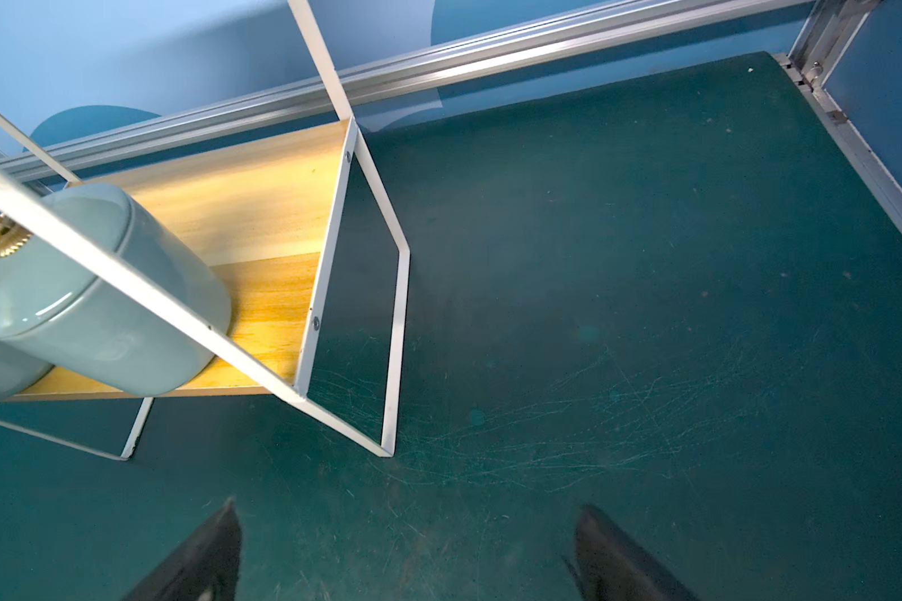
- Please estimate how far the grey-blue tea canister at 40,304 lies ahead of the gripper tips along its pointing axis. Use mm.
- Roughly 75 millimeters.
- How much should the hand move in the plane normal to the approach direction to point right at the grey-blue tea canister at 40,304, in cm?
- The gripper should go 14.5 centimeters left and 2.7 centimeters up.
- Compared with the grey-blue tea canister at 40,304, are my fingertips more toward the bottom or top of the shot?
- The fingertips are nearer the bottom of the shot than the grey-blue tea canister at 40,304.
